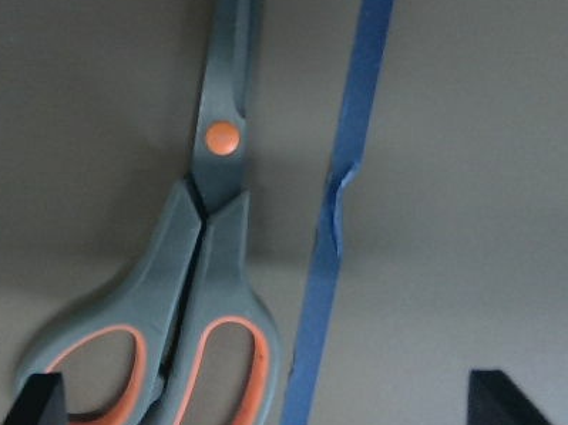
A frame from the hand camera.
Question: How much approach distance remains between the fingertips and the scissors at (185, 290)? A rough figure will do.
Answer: 2 inches.

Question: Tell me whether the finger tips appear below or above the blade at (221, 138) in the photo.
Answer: The finger tips appear below the blade at (221, 138) in the photo.

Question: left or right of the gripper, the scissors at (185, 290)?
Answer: Left, judging by the image.

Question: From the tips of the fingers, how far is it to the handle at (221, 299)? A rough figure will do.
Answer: Estimated at 2 inches.

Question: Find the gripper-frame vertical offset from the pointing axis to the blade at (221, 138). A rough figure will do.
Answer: 2 inches up relative to the gripper axis.

